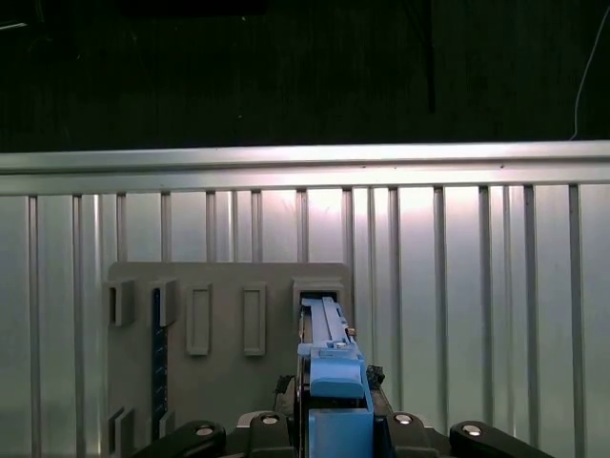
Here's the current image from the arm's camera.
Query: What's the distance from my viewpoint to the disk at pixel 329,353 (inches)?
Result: Roughly 5.6 in
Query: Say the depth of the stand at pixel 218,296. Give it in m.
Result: Roughly 0.315 m
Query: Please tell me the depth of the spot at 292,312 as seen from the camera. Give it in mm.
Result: Roughly 316 mm
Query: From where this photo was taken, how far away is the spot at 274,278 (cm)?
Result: Roughly 31.7 cm
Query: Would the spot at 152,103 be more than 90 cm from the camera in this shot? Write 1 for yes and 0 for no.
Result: 1
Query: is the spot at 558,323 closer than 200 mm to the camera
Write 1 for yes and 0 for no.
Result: 0
